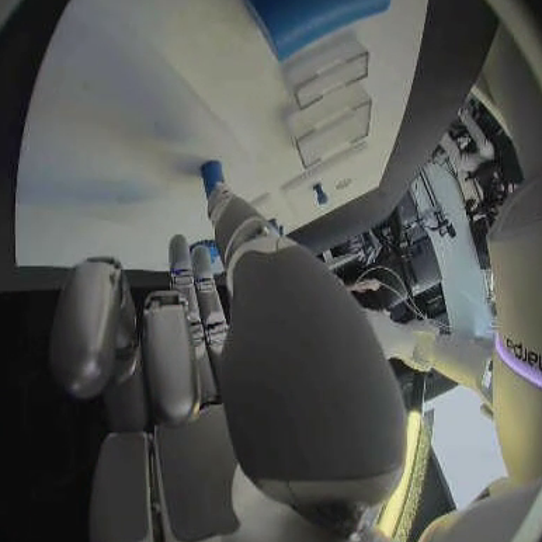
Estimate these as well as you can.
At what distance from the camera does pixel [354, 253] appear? 1692 mm
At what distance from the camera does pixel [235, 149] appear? 143 mm
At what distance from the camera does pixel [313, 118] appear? 125 mm
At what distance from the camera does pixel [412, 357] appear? 412 mm
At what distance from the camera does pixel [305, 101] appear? 113 mm
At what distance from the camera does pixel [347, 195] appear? 315 mm
